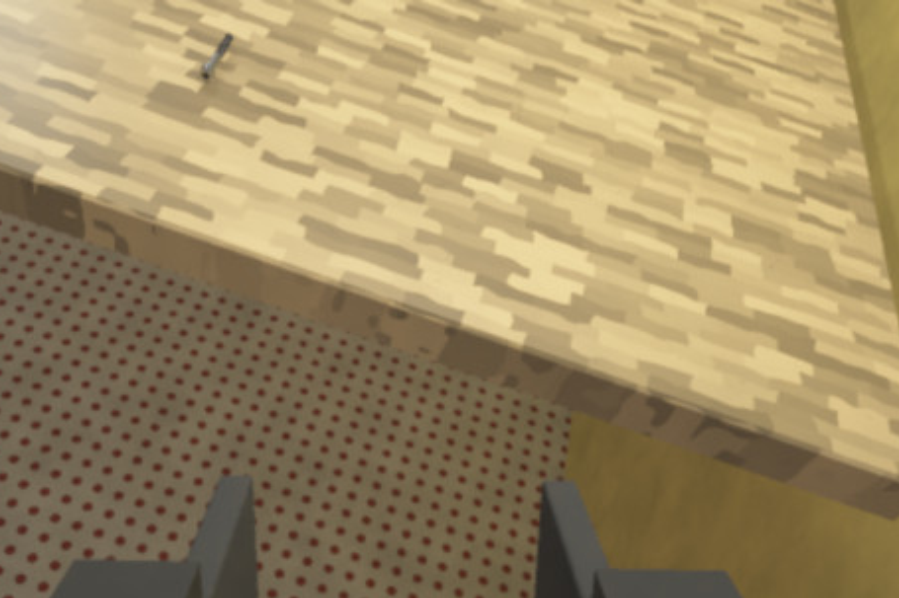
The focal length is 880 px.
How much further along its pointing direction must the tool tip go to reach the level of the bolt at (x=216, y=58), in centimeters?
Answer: 36
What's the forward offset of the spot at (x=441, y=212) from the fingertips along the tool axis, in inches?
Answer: 12
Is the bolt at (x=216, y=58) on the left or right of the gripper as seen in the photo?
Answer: left
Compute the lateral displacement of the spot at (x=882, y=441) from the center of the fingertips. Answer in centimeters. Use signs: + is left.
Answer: -22
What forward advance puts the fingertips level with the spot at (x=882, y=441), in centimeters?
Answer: 25
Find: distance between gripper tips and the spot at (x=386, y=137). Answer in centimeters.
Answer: 35
